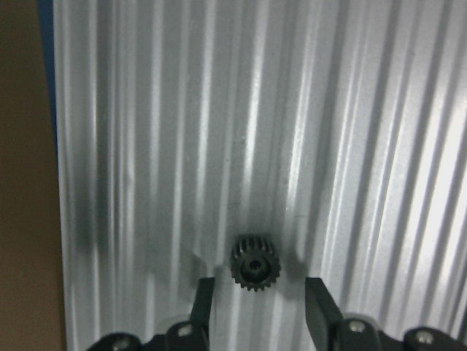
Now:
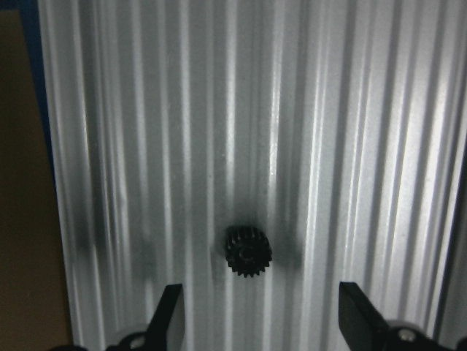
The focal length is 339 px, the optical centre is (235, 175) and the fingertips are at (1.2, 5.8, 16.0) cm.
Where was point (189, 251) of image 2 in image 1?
[198, 241]
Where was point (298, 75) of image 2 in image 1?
[334, 54]
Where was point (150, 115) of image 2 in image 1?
[167, 87]
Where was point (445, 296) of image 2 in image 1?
out of view
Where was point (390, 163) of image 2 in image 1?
[425, 160]
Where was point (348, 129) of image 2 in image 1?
[383, 118]
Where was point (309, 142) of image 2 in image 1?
[339, 130]
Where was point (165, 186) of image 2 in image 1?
[177, 167]
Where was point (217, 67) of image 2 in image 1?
[244, 39]
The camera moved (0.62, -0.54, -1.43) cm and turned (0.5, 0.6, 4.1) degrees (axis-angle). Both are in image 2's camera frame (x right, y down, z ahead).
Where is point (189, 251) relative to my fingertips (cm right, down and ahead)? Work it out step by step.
In image 1: (198, 241)
Lens distortion: small
Corrected for the turn = (198, 241) rotated by (-0.5, -0.6, -4.1) degrees = (199, 247)
Shift in x = 199 - 189 = 10 px
Pixels from centre = 199 - 235 = -36 px
Depth = (focal length * move right - pixels from centre * move ahead) / shift = (339 * 0.62 - (-36) * (-1.43)) / 10 = (210.18 - 51.48) / 10 = 158.7 / 10 = 15.9 cm
Right of the camera = (x - centre x) * depth / focal length = (189 - 235) * 15.9 / 339 = -2.2 cm
Down from the camera = (y - centre y) * depth / focal length = (251 - 175) * 15.9 / 339 = 3.6 cm
From the fingertips = (right, down, depth) - fingertips = (-2.2, 3.6, 15.9) - (1.2, 5.8, 16.0) = (-3.4, -2.2, -0.1) cm
Would closing now pinch that exact spot? no
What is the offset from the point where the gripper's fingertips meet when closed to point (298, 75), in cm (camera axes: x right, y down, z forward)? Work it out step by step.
In image 1: (334, 54)
Lens distortion: small
Corrected for the turn = (334, 54) rotated by (-0.5, -0.6, -4.1) degrees = (321, 51)
Shift in y = 51 - 75 = -24 px
Pixels from centre = 51 - 175 = -124 px
Depth = (focal length * move down - pixels from centre * move ahead) / shift = (339 * (-0.54) - (-124) * (-1.43)) / (-24) = (-183.06 - 177.32) / (-24) = -360.38 / (-24) = 15.0 cm
Right of the camera = (x - centre x) * depth / focal length = (298 - 235) * 15.0 / 339 = 2.8 cm
Down from the camera = (y - centre y) * depth / focal length = (75 - 175) * 15.0 / 339 = -4.4 cm
From the fingertips = (right, down, depth) - fingertips = (2.8, -4.4, 15.0) - (1.2, 5.8, 16.0) = (1.6, -10.2, -1.0) cm
Would closing now pinch that exact spot? no
